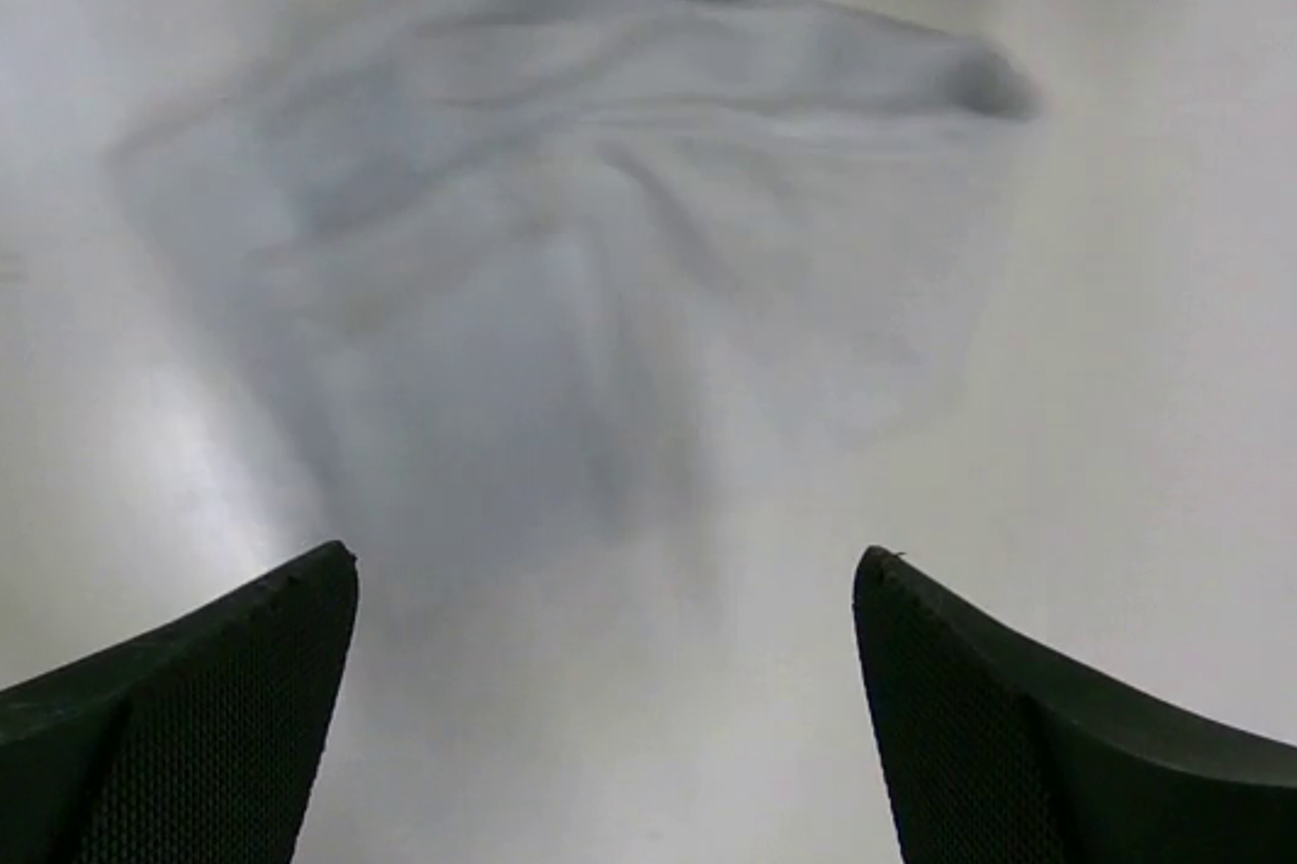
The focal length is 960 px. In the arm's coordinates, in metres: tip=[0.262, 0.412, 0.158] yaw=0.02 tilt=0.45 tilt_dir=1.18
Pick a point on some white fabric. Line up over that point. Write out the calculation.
White fabric: pixel (577, 247)
Going straight down, the gripper lands at: (528, 288)
Gap right in the picture ≈ 0.015 m
Gap up in the picture ≈ 0.011 m
Picture right, in the arm's axes = (cos(yaw), sin(yaw)) = (cos(0.02), sin(0.02)) = (1.000, 0.020)
Picture up, in the arm's axes = (-sin(yaw), cos(yaw)) = (-0.020, 1.000)
Move = gap right × picture right + gap up × picture up = 0.015 × (1.000, 0.020) + 0.011 × (-0.020, 1.000) = (0.015, 0.011) m
Target = tip + move = (0.262, 0.412) + (0.015, 0.011) = (0.277, 0.423) m
Length of the move = √(0.015² + 0.011²) = 0.019 m
Lined up to begin with (within 0.02 m)? 0.019 < 0.02, so yes
